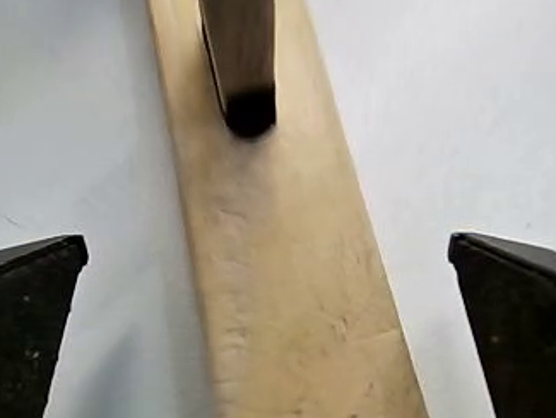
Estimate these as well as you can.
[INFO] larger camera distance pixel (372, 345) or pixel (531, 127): Pixel (531, 127)
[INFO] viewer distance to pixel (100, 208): 5.1 inches
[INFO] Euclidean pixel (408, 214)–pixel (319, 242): 1.3 inches
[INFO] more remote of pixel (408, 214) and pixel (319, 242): Pixel (408, 214)
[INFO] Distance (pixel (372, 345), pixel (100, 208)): 2.9 inches
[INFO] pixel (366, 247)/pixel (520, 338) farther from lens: Pixel (366, 247)
